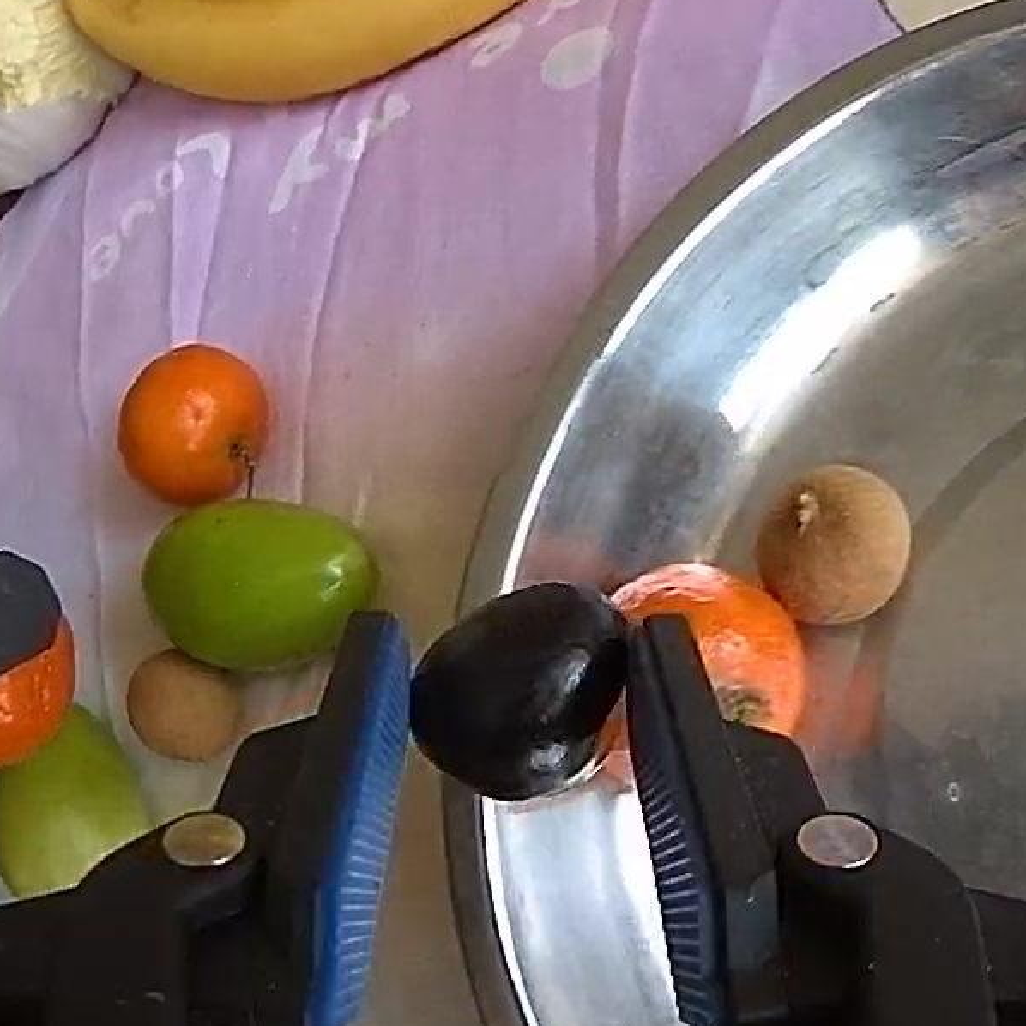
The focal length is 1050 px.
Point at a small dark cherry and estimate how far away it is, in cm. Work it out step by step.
Location: (522, 690)
Edges: (472, 792), (562, 583)
Size in pixels = √((562 - 472)² + (792 - 583)²) = 228 px
Real size ≈ 2.8 cm
Depth = focal length × real size / size in pixels = 1050 × 2.8 / 228 = 12.9 cm
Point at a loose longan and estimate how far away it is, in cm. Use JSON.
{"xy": [184, 702], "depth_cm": 20.8}
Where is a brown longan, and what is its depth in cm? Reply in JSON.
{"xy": [832, 543], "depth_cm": 15.4}
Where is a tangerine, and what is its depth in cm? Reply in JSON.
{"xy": [736, 649], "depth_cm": 14.7}
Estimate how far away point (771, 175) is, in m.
0.171
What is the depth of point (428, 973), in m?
0.174
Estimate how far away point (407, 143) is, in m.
0.254
